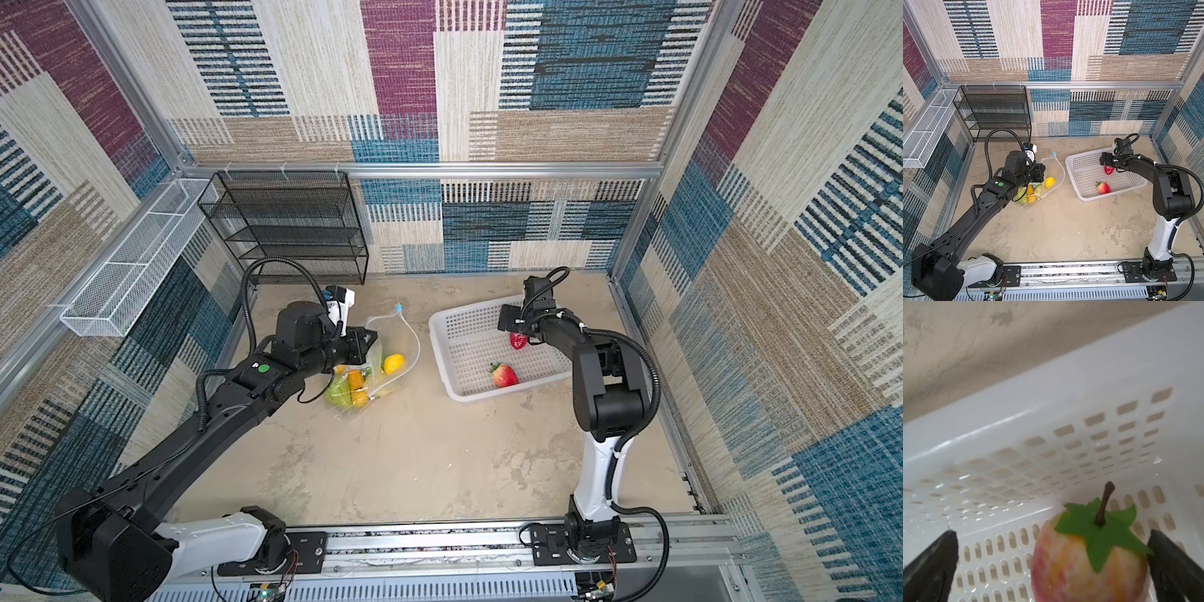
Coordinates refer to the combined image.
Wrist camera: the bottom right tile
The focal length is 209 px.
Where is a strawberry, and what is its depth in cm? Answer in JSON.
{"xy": [1087, 568], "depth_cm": 8.2}
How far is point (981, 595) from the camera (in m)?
0.15
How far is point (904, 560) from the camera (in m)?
0.17
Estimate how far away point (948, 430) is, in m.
0.06
